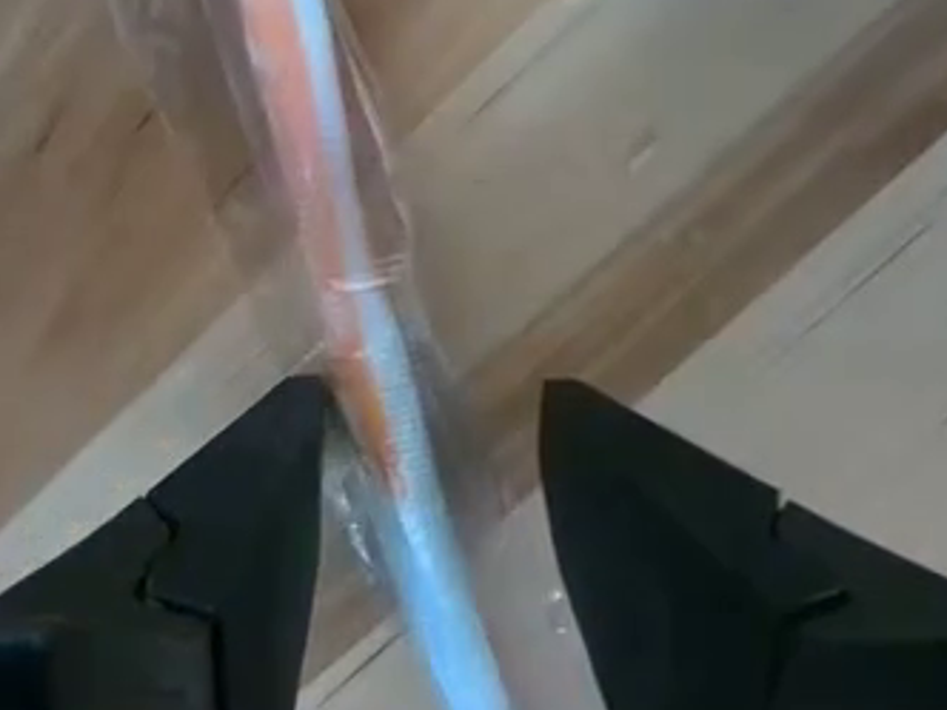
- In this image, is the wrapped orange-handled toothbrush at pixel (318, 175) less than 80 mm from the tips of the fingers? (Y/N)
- Y
